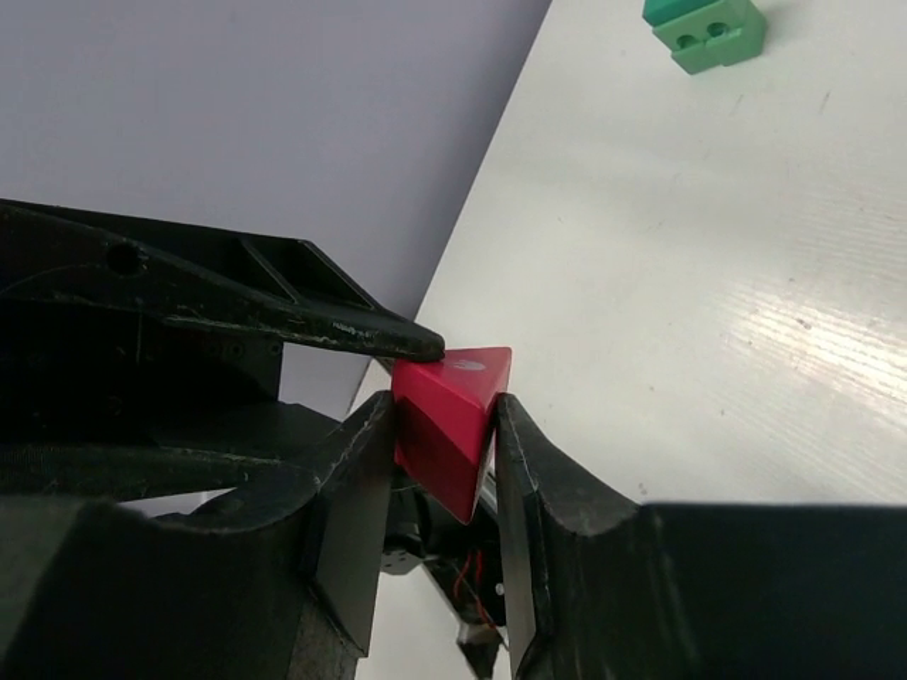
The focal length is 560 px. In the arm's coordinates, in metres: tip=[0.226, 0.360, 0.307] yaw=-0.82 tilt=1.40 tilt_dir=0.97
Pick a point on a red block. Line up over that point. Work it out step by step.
Red block: pixel (451, 404)
Going straight down, the gripper lands at: (444, 407)
Gap right in the picture ≈ 0.014 m
Gap up in the picture ≈ -0.004 m
Picture right, in the arm's axes = (cos(yaw), sin(yaw)) = (cos(-0.82), sin(-0.82)) = (0.682, -0.731)
Picture up, in the arm's axes = (-sin(yaw), cos(yaw)) = (0.731, 0.682)
Move = gap right * picture right + gap up * picture up = 0.014 * (0.682, -0.731) + (-0.004) * (0.731, 0.682) = (0.007, -0.013) m
Target = tip + move = (0.226, 0.360) + (0.007, -0.013) = (0.233, 0.347) m
Distance to move = sqrt(0.007^2 + (-0.013)^2) = 0.015 m
Lined up already (within 0.02 m)? 0.015 < 0.02, so yes
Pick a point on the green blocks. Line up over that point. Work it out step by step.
Green blocks: pixel (705, 27)
Going straight down, the gripper lands at: (444, 407)
Gap right in the picture ≈ 0.005 m
Gap up in the picture ≈ 0.335 m
Picture right, in the arm's axes = (cos(yaw), sin(yaw)) = (cos(-0.82), sin(-0.82)) = (0.682, -0.731)
Picture up, in the arm's axes = (-sin(yaw), cos(yaw)) = (0.731, 0.682)
Move = gap right * picture right + gap up * picture up = 0.005 * (0.682, -0.731) + 0.335 * (0.731, 0.682) = (0.248, 0.225) m
Target = tip + move = (0.226, 0.360) + (0.248, 0.225) = (0.474, 0.585) m
Distance to move = sqrt(0.248^2 + 0.225^2) = 0.335 m
Lined up already (within 0.02 m)? 0.335 >= 0.02, so no
